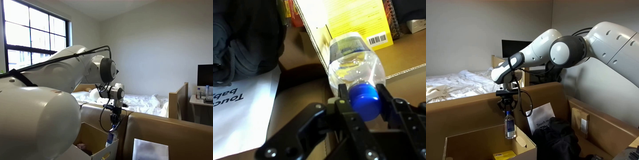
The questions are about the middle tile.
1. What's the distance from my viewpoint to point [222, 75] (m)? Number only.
0.346
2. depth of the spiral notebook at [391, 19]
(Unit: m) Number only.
0.409
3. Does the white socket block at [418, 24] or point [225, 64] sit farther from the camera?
white socket block at [418, 24]
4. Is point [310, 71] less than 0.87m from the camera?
Yep
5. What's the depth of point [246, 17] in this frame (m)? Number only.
0.336
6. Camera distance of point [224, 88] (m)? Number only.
0.394
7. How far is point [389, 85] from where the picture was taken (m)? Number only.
0.274
